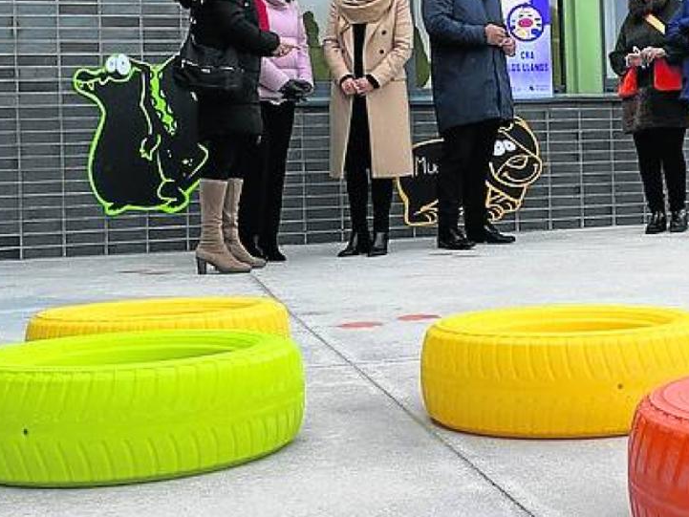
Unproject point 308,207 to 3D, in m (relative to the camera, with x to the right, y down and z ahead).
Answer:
(-0.25, -0.35, 8.21)

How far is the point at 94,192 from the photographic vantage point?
26.1 feet

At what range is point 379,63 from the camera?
22.0ft

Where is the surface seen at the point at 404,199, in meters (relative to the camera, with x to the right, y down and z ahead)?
(0.43, -0.42, 8.41)

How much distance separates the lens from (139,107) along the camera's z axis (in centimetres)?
801

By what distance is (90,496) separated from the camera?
84.1 inches

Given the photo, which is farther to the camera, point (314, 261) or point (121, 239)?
point (121, 239)

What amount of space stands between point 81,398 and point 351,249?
4900 mm

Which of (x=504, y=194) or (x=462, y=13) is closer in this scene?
(x=462, y=13)

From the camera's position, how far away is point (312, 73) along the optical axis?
830 cm

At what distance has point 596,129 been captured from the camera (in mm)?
8697

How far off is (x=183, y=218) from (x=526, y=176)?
8.10ft

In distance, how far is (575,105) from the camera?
8.65 m

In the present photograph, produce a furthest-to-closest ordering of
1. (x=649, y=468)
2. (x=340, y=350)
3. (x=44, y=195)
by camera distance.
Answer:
1. (x=44, y=195)
2. (x=340, y=350)
3. (x=649, y=468)

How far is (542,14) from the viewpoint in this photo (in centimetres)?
881

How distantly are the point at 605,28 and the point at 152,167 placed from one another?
357cm

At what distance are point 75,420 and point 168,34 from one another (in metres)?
6.19

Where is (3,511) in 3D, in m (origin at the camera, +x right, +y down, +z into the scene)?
(-0.57, 0.43, 2.05)

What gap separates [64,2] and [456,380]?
6.16 metres

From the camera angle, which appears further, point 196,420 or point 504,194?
point 504,194

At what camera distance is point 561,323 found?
2.80 m

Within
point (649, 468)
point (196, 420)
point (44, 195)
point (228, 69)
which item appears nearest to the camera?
point (649, 468)

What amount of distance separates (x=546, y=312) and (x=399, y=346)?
2.64 ft
